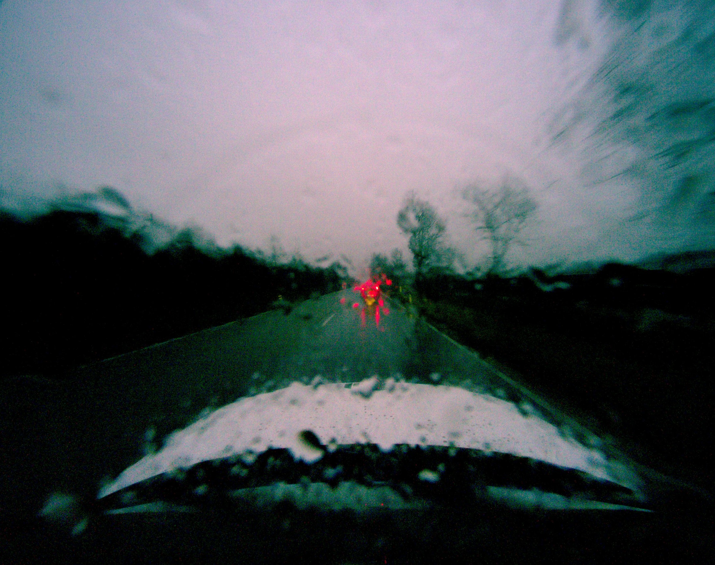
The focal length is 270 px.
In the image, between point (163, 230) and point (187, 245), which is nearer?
point (163, 230)

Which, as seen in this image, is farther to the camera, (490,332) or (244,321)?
(244,321)

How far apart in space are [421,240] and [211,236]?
19.1 m

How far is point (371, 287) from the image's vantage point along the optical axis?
21360 millimetres

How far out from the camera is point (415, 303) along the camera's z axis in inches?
750

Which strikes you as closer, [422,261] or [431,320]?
[431,320]

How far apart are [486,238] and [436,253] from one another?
12652 mm

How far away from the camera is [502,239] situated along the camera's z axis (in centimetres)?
1610

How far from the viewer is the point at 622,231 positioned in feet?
19.6

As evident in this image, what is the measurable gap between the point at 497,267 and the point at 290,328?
12.2 m

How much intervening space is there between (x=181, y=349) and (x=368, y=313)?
15585 millimetres

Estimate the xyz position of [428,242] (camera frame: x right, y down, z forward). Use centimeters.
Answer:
(727, -424, 2956)

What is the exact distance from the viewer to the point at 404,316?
18.5 metres

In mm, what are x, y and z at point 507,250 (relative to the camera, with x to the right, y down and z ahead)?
(8656, -1814, 15988)

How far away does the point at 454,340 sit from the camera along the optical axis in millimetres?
7058

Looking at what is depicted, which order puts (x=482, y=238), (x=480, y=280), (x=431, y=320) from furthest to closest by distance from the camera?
(x=480, y=280)
(x=482, y=238)
(x=431, y=320)

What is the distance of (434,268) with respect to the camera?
27.8m

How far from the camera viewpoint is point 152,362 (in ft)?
18.1

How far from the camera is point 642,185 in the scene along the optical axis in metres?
6.12

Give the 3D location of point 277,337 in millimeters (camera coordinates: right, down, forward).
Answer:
(-2490, 1628, 7788)

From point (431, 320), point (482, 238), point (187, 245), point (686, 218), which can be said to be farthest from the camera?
point (187, 245)

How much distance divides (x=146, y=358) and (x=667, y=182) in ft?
35.3

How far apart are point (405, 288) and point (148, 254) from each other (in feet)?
48.5
